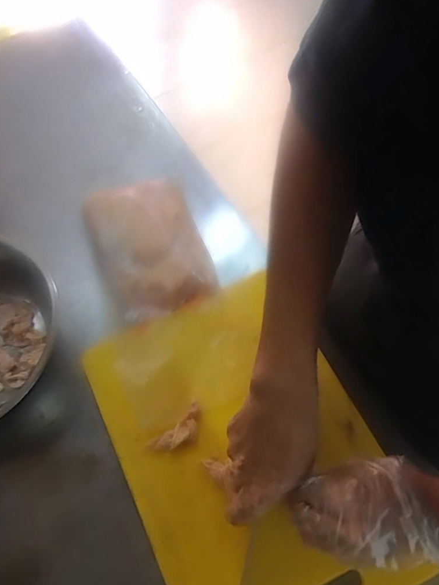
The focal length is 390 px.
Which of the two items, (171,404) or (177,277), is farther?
(177,277)

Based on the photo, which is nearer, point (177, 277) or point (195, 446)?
point (195, 446)

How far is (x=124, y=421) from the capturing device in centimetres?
38.7

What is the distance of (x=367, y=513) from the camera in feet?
0.931

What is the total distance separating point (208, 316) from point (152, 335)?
0.068m

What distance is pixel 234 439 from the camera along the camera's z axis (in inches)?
12.99

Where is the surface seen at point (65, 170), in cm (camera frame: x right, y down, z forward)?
(-33.0, -26.0, 84.6)

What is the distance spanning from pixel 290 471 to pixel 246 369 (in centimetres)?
13.6

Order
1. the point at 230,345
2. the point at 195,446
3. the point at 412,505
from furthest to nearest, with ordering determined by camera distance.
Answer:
the point at 230,345 > the point at 195,446 > the point at 412,505

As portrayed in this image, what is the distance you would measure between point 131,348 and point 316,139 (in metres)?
0.263

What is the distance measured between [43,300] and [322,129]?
0.389 meters

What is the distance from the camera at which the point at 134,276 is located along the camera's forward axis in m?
0.436

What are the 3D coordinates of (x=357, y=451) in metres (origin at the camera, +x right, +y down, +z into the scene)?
(0.141, 0.164, 0.389)

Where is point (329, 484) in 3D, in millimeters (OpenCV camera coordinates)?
(90, 158, 308)

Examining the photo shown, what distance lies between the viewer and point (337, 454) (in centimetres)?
39.0

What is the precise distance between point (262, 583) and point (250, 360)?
21.1 centimetres

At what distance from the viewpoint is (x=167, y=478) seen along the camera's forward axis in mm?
369

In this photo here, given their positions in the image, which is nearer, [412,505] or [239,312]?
[412,505]

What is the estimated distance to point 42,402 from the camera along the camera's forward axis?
459 mm

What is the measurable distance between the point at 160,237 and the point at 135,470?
256mm

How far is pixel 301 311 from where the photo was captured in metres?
0.321

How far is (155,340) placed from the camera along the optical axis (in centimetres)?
41.3

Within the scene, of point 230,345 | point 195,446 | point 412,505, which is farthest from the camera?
point 230,345
